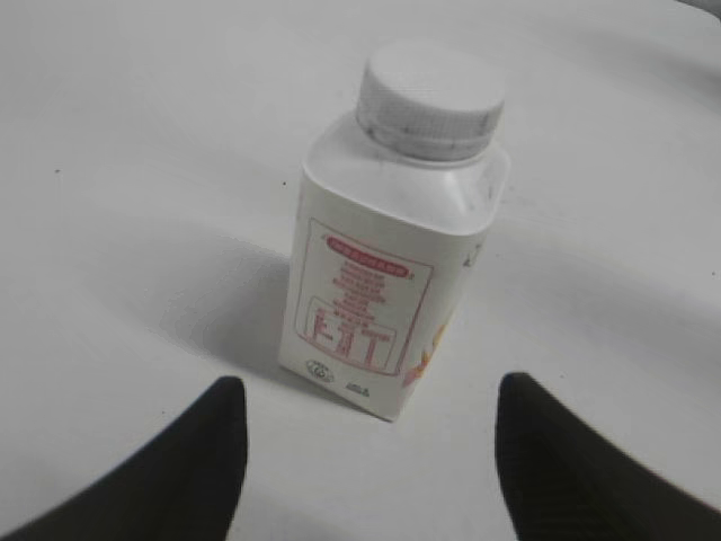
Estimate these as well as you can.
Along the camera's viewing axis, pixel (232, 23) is 0.398 m out.
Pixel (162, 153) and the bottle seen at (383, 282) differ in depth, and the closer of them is the bottle seen at (383, 282).
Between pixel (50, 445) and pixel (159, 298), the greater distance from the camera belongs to pixel (159, 298).
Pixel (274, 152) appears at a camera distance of 0.310 m.
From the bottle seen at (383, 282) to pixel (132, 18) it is 0.320 m.
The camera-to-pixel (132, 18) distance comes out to 0.379 m.
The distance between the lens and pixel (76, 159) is 0.277 m.
